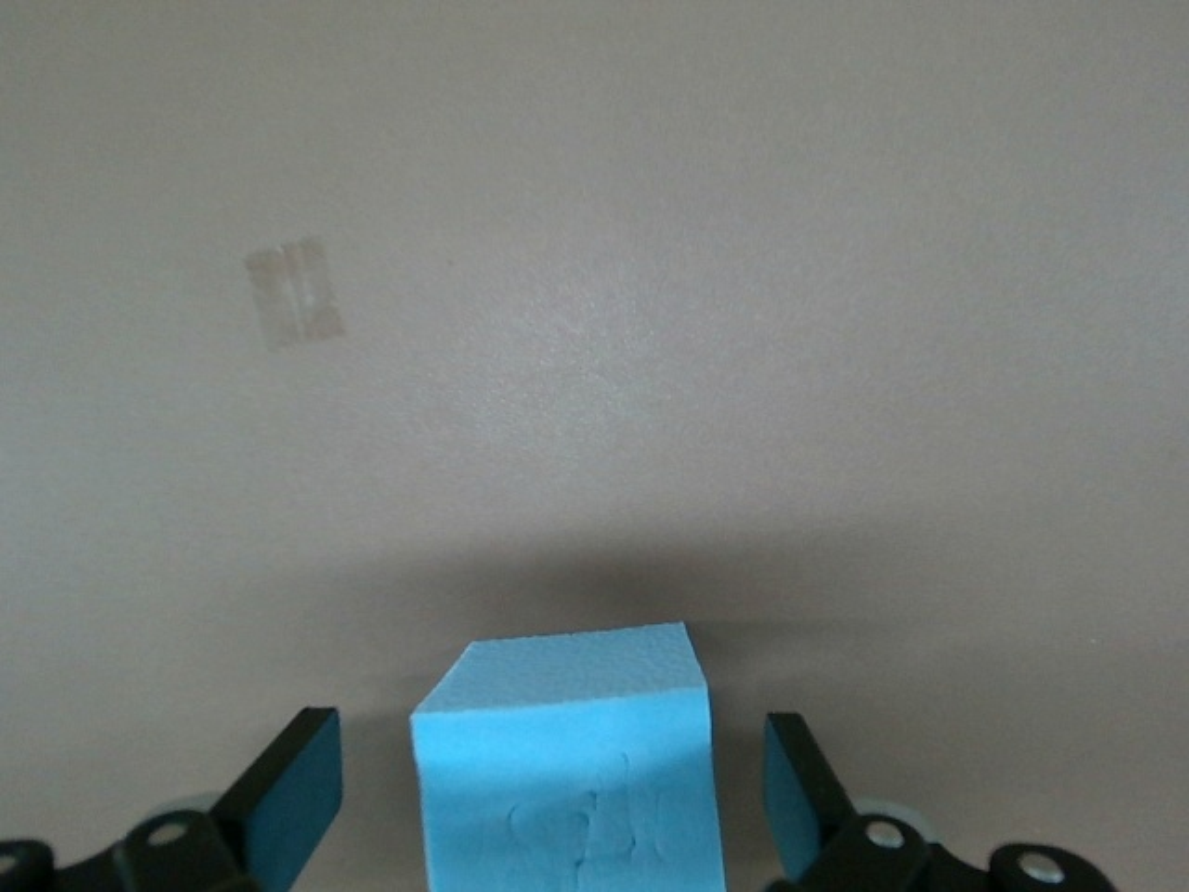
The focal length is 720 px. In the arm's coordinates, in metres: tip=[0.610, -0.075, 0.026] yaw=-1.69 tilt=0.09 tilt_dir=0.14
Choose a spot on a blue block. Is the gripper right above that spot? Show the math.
Blue block: pixel (567, 773)
Spot straight below the gripper: (555, 726)
Offset right in the image: about 0.005 m
Offset up in the image: about 0.005 m, ignoring height (the point only appears below the landing spot because of the viewpoint)
Image right, in the arm's axes = (cos(yaw), sin(yaw)) = (cos(-1.69), sin(-1.69)) = (-0.119, -0.993)
Image up, in the arm's axes = (-sin(yaw), cos(yaw)) = (0.993, -0.119)
Move = offset right * image right + offset up * image up = 0.005 * (-0.119, -0.993) + 0.005 * (0.993, -0.119) = (0.004, -0.006) m
Target = tip + move = (0.610, -0.075) + (0.004, -0.006) = (0.614, -0.081) m
Length of the move = sqrt(0.004^2 + (-0.006)^2) = 0.007 m
Lined up (within 0.02 m)? 0.007 < 0.02, so yes
